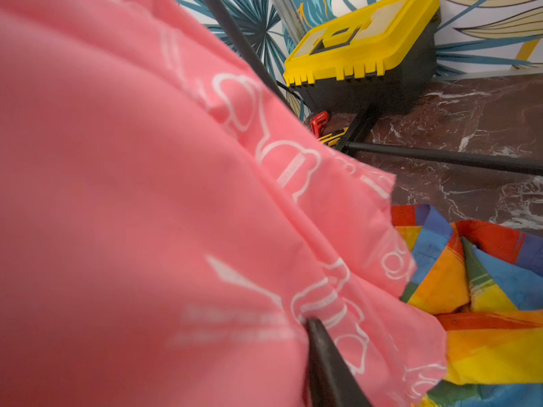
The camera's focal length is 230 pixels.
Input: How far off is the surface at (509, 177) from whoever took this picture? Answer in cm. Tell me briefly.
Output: The camera is separated from the surface at (509, 177) by 35.1 cm.
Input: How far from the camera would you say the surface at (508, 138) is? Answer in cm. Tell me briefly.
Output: The estimated depth of the surface at (508, 138) from the camera is 37.8 cm.
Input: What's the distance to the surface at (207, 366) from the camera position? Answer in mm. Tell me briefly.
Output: From where the picture was taken, the surface at (207, 366) is about 70 mm away.
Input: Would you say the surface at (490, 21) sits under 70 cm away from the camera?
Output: yes
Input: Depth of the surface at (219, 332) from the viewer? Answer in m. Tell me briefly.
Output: The surface at (219, 332) sits 0.077 m from the camera.
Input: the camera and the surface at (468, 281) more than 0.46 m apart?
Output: no
